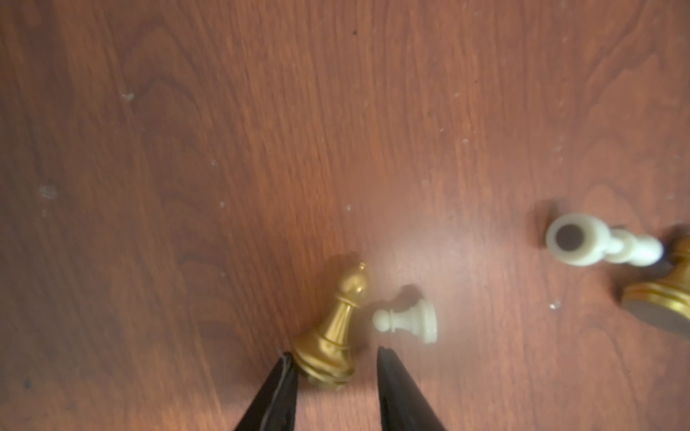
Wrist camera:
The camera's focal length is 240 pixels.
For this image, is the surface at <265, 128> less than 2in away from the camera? No.
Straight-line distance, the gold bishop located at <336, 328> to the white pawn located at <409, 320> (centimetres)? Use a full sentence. A string stretched from the gold bishop located at <336, 328> to the white pawn located at <409, 320> would measure 3.1cm.
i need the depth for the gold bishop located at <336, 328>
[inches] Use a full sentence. The distance from the camera to the gold bishop located at <336, 328> is 3.8in.
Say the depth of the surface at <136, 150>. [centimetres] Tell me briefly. Measured from the camera, the surface at <136, 150> is 9.2cm away.
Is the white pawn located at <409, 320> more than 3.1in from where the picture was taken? Yes.
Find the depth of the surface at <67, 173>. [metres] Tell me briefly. The surface at <67, 173> sits 0.091m from the camera.
